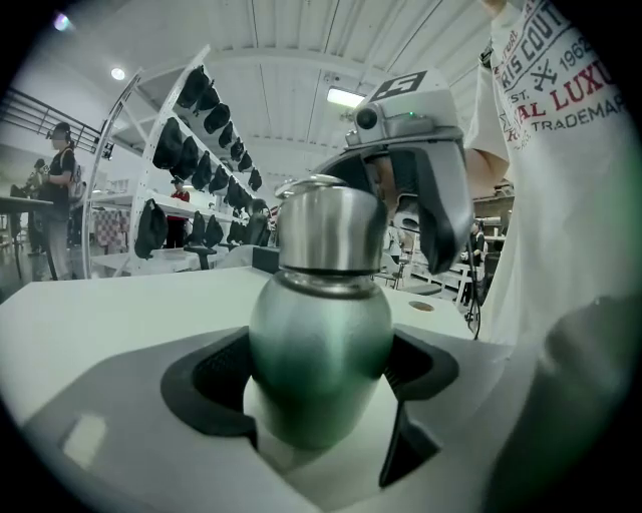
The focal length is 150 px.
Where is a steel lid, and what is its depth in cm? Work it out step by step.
Location: (331, 227)
Edge pixels: (331, 185), (331, 272)
Apparent size = 272 - 185 = 87 px
Actual size ≈ 3.8 cm
Distance = focal length * actual size / apparent size = 150 * 3.8 / 87 = 6.6 cm
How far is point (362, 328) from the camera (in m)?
0.064
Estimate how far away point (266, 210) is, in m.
1.192
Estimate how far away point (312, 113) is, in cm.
194.1
